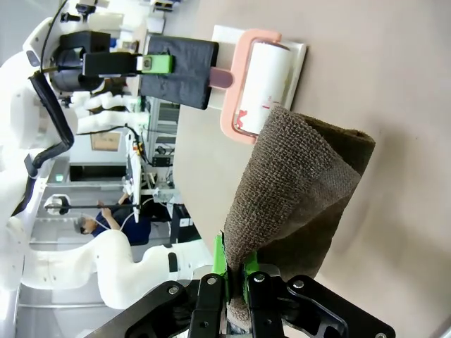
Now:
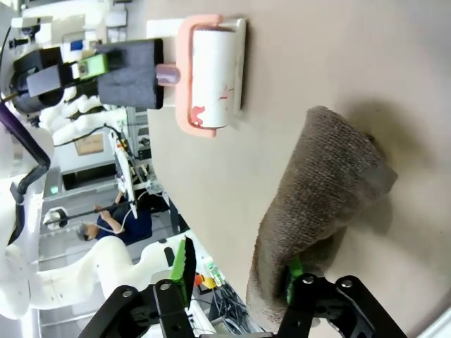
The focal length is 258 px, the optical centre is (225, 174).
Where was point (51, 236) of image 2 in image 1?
[47, 222]
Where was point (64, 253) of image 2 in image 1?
[56, 240]
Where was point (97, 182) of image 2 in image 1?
[103, 180]
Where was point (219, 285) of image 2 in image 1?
hidden
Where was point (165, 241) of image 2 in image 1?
[170, 246]
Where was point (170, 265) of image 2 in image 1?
[171, 270]
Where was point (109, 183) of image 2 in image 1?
[115, 184]
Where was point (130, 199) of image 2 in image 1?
[135, 203]
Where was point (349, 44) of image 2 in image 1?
[399, 80]
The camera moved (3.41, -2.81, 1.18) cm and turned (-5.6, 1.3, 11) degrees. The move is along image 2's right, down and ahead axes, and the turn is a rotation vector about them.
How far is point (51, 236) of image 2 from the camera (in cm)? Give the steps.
Same point in image 1: (47, 222)
Lens distortion: too large to triangulate
Estimated depth ≈ 355.7 cm
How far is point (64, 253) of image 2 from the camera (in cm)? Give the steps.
Same point in image 1: (56, 240)
Lens distortion: too large to triangulate
Estimated depth ≈ 333.6 cm
